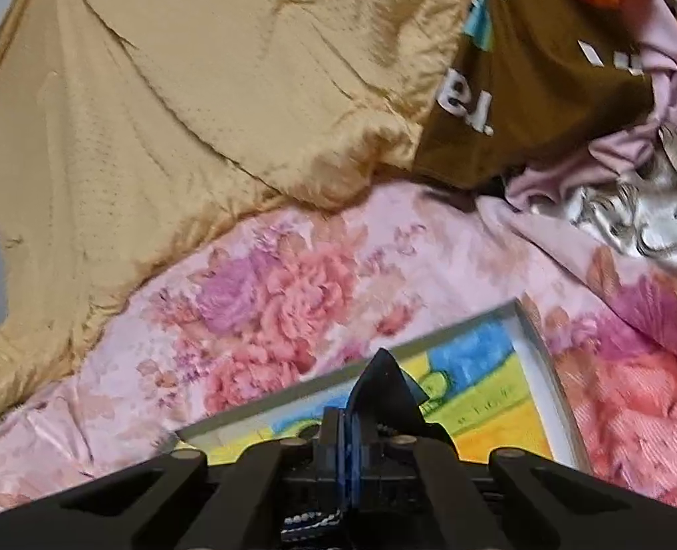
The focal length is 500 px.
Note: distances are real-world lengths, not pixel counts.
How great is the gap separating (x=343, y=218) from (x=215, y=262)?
0.198 m

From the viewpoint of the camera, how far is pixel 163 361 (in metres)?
0.616

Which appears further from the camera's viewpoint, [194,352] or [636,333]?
[194,352]

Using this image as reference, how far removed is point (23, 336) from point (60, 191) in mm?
337

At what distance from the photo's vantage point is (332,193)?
0.651 meters

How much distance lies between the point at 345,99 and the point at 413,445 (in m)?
0.778

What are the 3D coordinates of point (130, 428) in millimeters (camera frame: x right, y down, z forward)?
(-243, 176, 519)

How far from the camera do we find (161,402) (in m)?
0.556

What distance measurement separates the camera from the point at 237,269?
674 millimetres

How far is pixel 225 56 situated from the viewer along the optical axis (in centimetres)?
89.1

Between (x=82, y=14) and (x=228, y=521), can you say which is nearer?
(x=228, y=521)

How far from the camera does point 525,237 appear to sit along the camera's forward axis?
43.3 centimetres

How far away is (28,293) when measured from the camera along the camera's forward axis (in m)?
0.925

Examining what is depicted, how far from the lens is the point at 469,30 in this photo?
0.548 meters

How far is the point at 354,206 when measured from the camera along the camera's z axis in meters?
0.662

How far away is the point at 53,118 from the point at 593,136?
43.55 inches

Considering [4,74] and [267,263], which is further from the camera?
[4,74]

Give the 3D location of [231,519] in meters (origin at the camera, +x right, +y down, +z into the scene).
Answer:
(-0.016, 0.035, 0.065)

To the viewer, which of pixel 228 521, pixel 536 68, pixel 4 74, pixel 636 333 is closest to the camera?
pixel 228 521

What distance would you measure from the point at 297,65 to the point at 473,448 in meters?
0.784

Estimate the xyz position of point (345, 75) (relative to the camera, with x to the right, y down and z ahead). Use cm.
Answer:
(1.1, -35.2, 82.1)

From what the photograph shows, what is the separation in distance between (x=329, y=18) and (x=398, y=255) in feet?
1.837

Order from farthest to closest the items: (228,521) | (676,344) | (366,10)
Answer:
(366,10) → (676,344) → (228,521)
